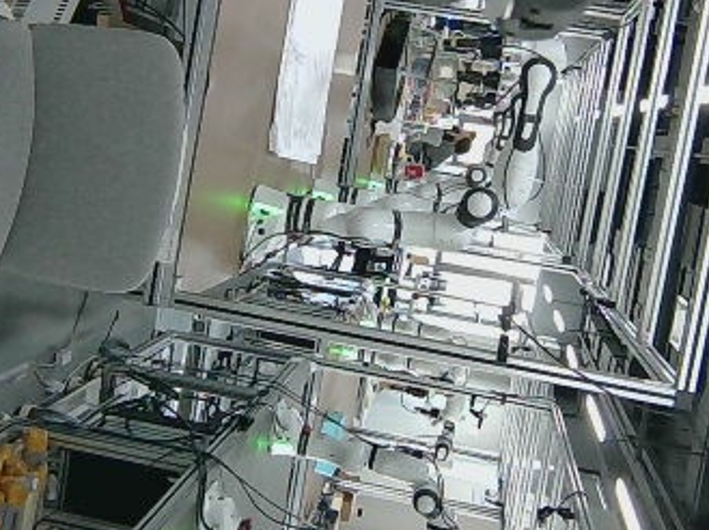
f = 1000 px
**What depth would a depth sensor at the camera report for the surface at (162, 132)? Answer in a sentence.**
In camera coordinates, the surface at (162, 132) has a depth of 4.0 feet.

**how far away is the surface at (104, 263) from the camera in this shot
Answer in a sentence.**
From the viewpoint of this photo, the surface at (104, 263) is 4.1 feet away.

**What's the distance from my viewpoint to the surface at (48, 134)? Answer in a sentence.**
By my estimate, the surface at (48, 134) is 4.1 feet from the camera.

